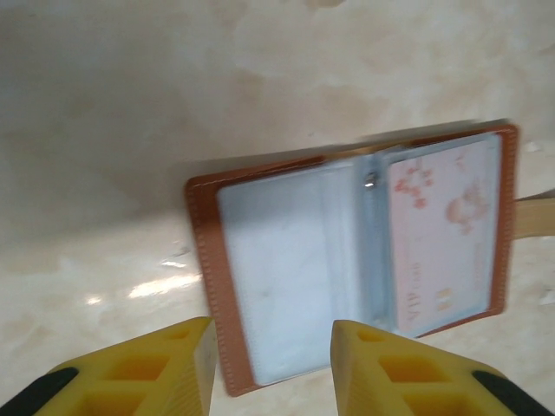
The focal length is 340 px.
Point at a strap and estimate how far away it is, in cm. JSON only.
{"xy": [536, 208], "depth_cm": 18.1}
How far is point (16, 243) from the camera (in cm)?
12.5
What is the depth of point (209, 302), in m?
0.14
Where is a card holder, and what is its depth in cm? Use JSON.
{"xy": [296, 236], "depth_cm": 13.9}
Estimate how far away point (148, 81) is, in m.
0.12
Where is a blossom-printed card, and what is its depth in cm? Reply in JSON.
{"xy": [442, 191], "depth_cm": 15.1}
